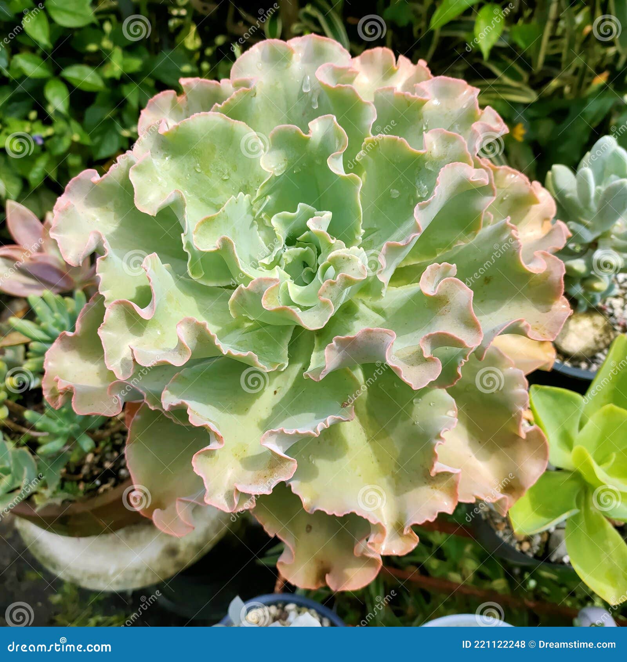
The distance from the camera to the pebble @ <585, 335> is 548 mm.
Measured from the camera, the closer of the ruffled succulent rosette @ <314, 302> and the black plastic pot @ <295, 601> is the ruffled succulent rosette.
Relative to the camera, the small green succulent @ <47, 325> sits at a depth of 483 mm.
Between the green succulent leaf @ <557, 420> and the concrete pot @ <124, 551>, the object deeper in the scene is the concrete pot.
